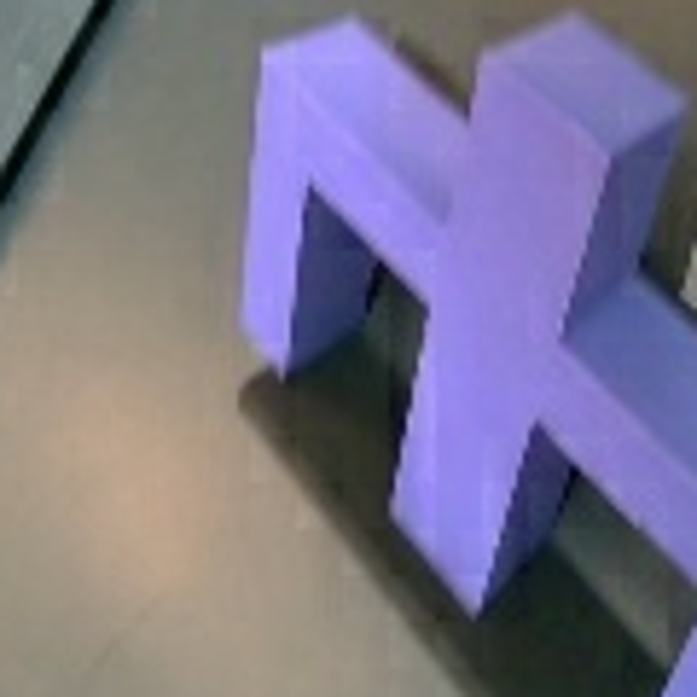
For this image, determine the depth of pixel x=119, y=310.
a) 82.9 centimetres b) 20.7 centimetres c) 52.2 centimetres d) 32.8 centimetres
d
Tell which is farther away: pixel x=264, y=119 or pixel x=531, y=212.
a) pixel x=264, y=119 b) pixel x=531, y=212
a
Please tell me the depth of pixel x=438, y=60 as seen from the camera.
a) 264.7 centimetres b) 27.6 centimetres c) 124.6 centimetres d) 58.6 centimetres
b
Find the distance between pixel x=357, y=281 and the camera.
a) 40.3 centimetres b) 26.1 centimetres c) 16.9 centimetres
b
